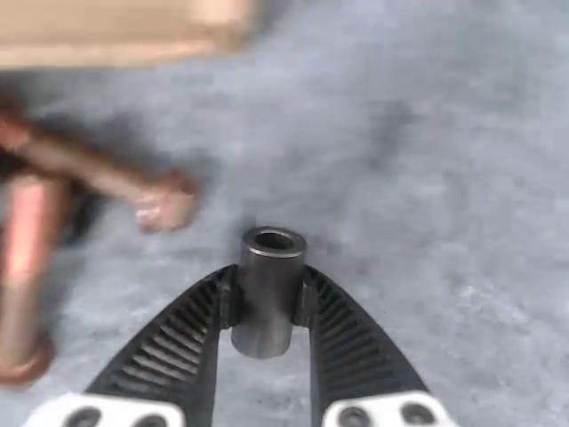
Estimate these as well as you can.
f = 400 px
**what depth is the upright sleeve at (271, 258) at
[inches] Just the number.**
4.2

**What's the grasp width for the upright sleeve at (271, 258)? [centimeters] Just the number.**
1.6

